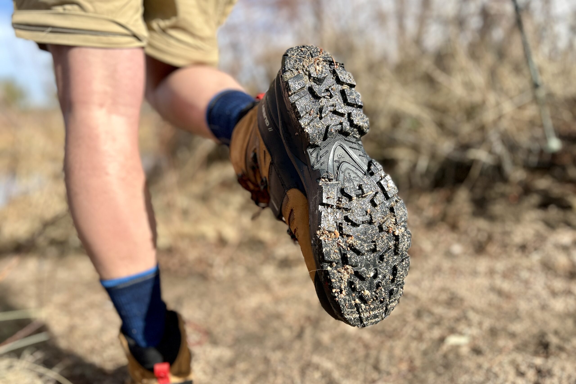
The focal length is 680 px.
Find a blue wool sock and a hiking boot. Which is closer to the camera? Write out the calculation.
Blue wool sock: at (139, 306), depth ≈ 86.8 cm
Hiking boot: at (327, 186), depth ≈ 74.0 cm
Comparison: 74.0 < 86.8
Closer to the camera: hiking boot
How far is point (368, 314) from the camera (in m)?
0.75
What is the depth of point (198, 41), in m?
1.02
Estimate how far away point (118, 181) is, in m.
0.84
